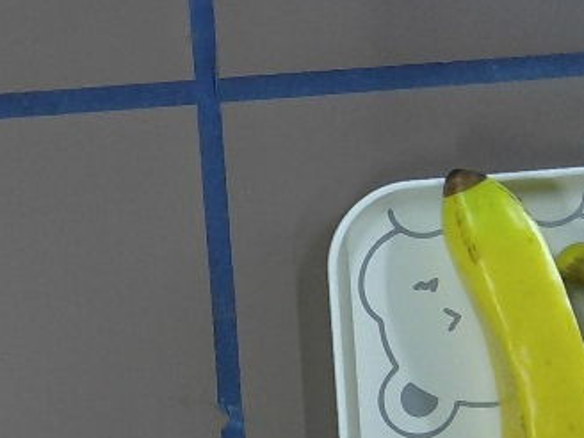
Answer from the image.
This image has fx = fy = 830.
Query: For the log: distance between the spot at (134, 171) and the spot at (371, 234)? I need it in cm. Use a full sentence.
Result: The spot at (134, 171) and the spot at (371, 234) sit about 10.2 centimeters from each other.
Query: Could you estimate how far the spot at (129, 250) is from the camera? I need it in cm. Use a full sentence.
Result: From the viewpoint of this photo, the spot at (129, 250) is 33.4 centimeters away.
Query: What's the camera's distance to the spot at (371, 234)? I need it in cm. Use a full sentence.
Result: In camera coordinates, the spot at (371, 234) has a depth of 35.2 centimeters.
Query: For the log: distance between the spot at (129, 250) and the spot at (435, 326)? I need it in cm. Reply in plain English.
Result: Straight-line distance, the spot at (129, 250) to the spot at (435, 326): 13.4 centimeters.
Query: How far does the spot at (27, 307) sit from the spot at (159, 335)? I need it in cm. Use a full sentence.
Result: The spot at (159, 335) and the spot at (27, 307) are 5.5 centimeters apart.
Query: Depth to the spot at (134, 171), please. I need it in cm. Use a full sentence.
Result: The spot at (134, 171) sits 33.3 centimeters from the camera.
